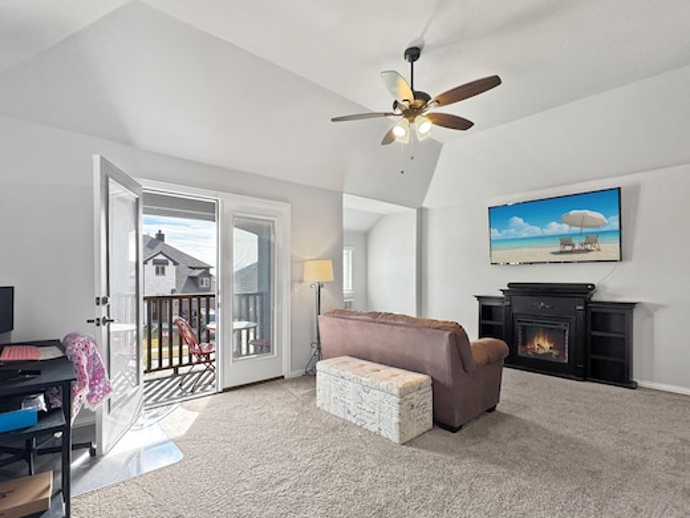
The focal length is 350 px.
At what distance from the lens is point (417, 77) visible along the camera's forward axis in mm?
3362

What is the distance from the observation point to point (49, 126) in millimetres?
2715

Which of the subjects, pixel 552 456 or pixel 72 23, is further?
pixel 552 456

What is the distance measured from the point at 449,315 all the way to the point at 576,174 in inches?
105

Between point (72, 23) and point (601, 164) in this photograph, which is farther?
point (601, 164)

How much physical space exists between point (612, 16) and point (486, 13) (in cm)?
91

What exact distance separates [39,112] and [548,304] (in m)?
5.71

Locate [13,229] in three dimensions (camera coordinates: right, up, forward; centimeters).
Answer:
(-252, 22, 250)

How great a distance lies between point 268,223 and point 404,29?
2428 millimetres

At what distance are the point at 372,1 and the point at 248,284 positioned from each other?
2919mm

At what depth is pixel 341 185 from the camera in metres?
4.92

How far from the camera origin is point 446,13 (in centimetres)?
253

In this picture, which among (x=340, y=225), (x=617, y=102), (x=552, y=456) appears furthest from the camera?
(x=340, y=225)

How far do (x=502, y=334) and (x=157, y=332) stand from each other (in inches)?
192

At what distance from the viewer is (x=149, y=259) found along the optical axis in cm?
610

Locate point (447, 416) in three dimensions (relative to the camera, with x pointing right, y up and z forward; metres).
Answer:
(0.81, -1.28, 2.86)

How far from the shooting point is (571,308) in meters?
4.66

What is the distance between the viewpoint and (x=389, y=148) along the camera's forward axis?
4.77 meters

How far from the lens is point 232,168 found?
3.92 m

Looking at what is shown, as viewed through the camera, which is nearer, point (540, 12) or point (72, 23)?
point (72, 23)

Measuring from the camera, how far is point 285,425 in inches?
115

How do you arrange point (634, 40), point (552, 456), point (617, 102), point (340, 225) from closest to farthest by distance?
point (552, 456) → point (634, 40) → point (617, 102) → point (340, 225)

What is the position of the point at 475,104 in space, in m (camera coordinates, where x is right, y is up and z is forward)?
(1.36, 1.62, 4.01)
